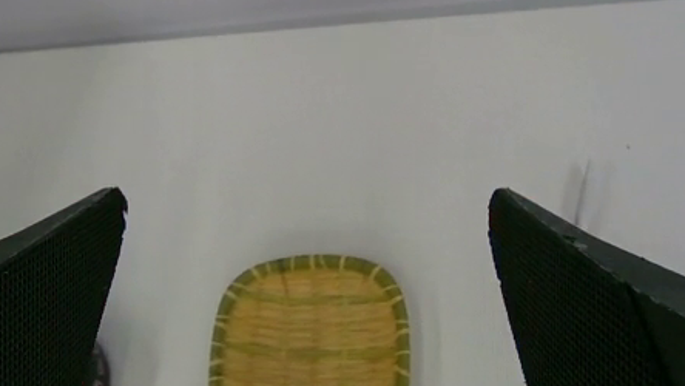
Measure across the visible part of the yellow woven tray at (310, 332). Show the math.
Actual span ≈ 16.5 cm
Edges: (210, 367), (409, 367)
Span in the image = 409 - 210 = 199 px
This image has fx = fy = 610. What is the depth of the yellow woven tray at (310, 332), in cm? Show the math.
Distance from the camera = focal length × actual span / span in the image = 610 × 16.5 / 199 = 50.6 cm
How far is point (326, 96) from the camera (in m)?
0.667
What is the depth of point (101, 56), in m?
0.791
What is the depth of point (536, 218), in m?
0.120
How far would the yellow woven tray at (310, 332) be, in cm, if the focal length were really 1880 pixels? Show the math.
Distance from the camera = focal length × actual span / span in the image = 1880 × 16.5 / 199 = 155.9 cm
